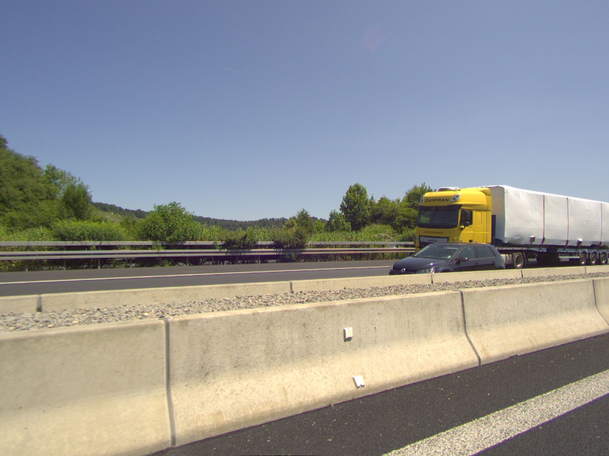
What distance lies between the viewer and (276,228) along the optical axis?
21.7 m

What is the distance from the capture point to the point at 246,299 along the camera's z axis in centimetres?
506

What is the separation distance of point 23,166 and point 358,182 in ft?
163

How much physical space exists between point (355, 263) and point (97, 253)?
1191cm

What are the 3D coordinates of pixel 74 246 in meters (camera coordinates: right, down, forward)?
(-10.16, 0.78, 15.95)

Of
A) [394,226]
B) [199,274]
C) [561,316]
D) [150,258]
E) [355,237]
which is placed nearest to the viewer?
[561,316]

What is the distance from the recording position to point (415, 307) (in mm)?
4205

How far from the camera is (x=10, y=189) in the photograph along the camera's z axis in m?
34.3

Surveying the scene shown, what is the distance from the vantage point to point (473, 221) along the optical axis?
18325mm

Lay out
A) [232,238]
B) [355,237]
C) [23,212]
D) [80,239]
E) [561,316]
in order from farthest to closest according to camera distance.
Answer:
1. [23,212]
2. [355,237]
3. [232,238]
4. [80,239]
5. [561,316]

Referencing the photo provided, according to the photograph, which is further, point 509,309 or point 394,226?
point 394,226

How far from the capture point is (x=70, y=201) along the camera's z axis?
38301mm

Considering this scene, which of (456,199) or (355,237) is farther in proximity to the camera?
(355,237)

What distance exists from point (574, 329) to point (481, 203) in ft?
44.9

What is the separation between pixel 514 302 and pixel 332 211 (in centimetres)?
5219

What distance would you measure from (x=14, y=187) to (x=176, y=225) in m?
27.5

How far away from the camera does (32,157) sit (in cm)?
4253

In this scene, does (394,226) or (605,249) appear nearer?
(605,249)

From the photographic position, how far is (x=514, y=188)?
2017 cm

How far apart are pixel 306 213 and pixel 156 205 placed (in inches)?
1773

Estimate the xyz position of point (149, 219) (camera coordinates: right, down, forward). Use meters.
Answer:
(-7.66, -0.41, 18.12)

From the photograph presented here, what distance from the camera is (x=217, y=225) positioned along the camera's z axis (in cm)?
2095

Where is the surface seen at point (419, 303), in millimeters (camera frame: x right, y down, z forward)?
(1287, 817, 4284)
